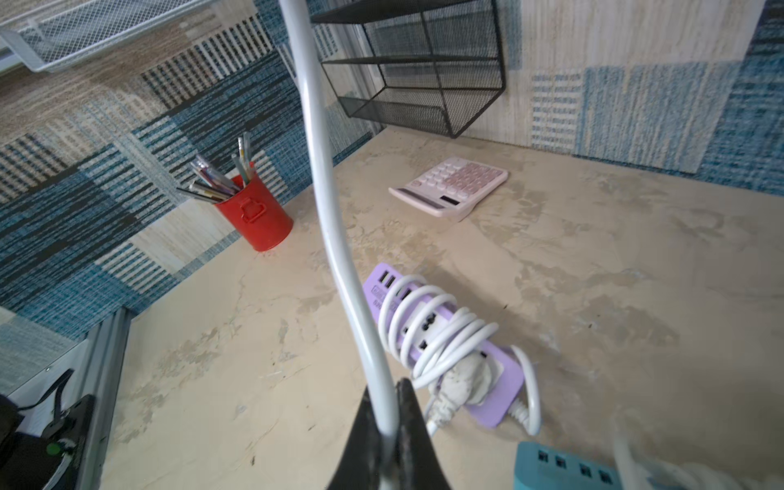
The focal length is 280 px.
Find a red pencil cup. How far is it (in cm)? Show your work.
Location: (251, 210)
Endpoints: (238, 192), (282, 240)
Size in pixels = √((282 - 238)² + (240 - 192)²) = 65 px
Real size ≈ 11.2 cm
Distance = focal length · real size / size in pixels = 280 · 11.2 / 65 = 48.2 cm
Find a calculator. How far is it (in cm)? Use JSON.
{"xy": [455, 184], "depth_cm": 41.2}
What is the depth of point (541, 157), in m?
0.42
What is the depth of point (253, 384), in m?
0.34
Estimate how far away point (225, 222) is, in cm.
66.1
